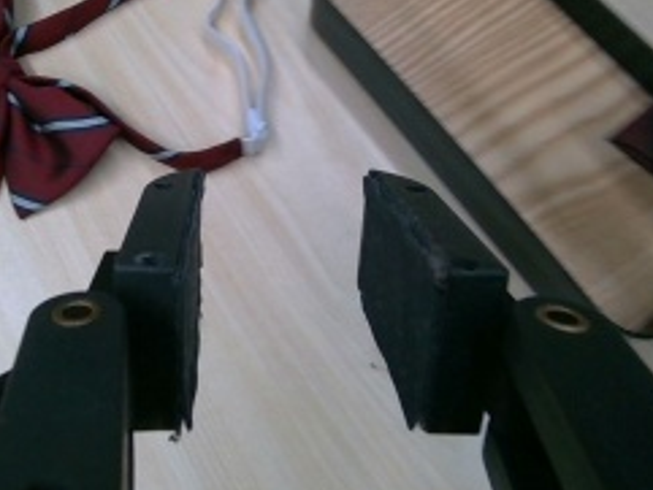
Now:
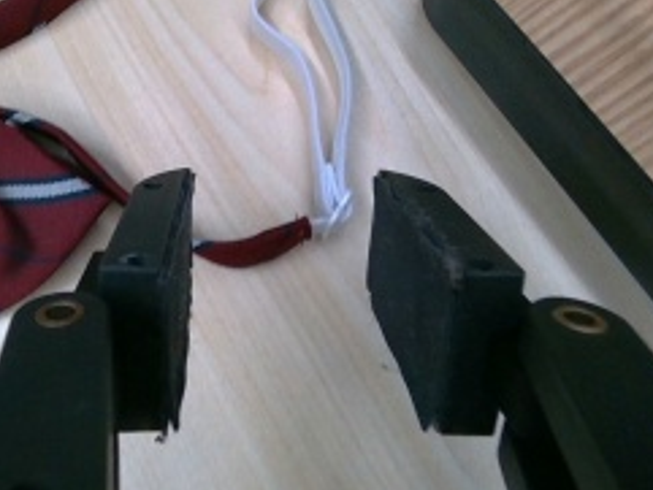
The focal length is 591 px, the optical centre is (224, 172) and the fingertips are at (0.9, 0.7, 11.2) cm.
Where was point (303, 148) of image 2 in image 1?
[238, 104]
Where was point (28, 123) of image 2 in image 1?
[68, 87]
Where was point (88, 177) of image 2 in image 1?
[106, 116]
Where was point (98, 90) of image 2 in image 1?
[108, 73]
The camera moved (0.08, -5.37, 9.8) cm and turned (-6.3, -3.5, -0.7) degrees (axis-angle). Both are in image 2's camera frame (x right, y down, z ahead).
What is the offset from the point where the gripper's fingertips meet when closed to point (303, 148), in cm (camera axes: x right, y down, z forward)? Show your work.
In image 1: (238, 104)
Lens distortion: small
With the camera's turn undone = (238, 104) rotated by (6.3, 3.5, 0.7) degrees = (276, 37)
Shift in y = 37 − 148 = -111 px
Pixels from centre = 37 − 172 = -135 px
Depth = (focal length × move down − pixels from centre × move ahead) / shift = (591 × (-5.37) − (-135) × 9.8) / (-111) = (-3173.67 − (-1323)) / (-111) = -1850.67 / (-111) = 16.7 cm
Right of the camera = (x − centre x) × depth / focal length = (303 − 224) × 16.7 / 591 = 2.2 cm
Down from the camera = (y − centre y) × depth / focal length = (148 − 172) × 16.7 / 591 = -0.7 cm
From the fingertips = (right, down, depth) − fingertips = (2.2, -0.7, 16.7) − (0.9, 0.7, 11.2) = (1.3, -1.4, 5.5) cm
Between the fingers? no
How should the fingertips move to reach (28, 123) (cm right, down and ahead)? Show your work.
In image 1: (68, 87)
Lens distortion: small
With the camera's turn undone = (68, 87) rotated by (6.3, 3.5, 0.7) degrees = (105, 19)
Shift in y = 19 − 123 = -104 px
Pixels from centre = 19 − 172 = -153 px
Depth = (focal length × move down − pixels from centre × move ahead) / shift = (591 × (-5.37) − (-153) × 9.8) / (-104) = (-3173.67 − (-1499.4)) / (-104) = -1674.27 / (-104) = 16.1 cm
Right of the camera = (x − centre x) × depth / focal length = (28 − 224) × 16.1 / 591 = -5.3 cm
Down from the camera = (y − centre y) × depth / focal length = (123 − 172) × 16.1 / 591 = -1.3 cm
From the fingertips = (right, down, depth) − fingertips = (-5.3, -1.3, 16.1) − (0.9, 0.7, 11.2) = (-6.2, -2.0, 4.9) cm
Between the fingers? no
